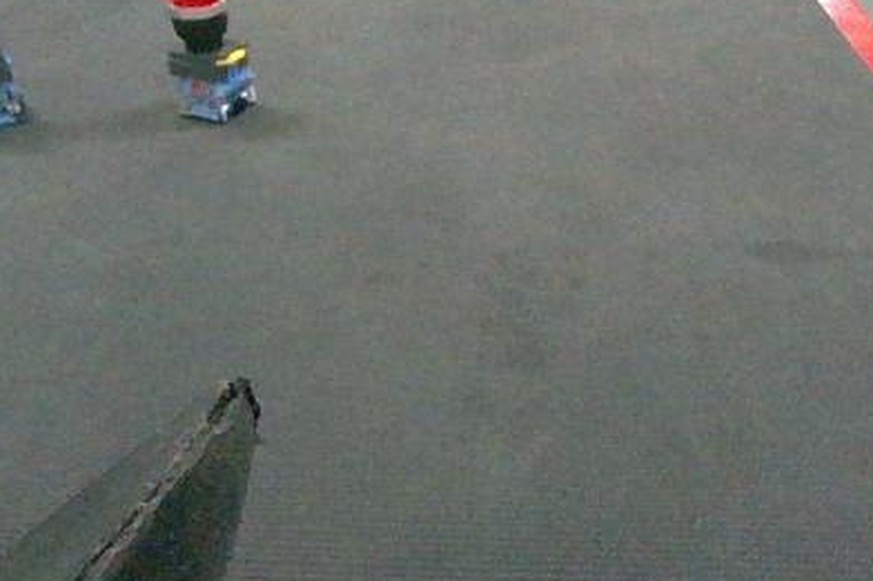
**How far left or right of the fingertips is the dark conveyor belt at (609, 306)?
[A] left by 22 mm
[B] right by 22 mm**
B

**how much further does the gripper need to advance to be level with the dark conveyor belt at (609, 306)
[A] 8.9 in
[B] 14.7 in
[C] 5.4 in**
A

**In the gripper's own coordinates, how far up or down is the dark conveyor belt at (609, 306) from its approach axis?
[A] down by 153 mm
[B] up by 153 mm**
A

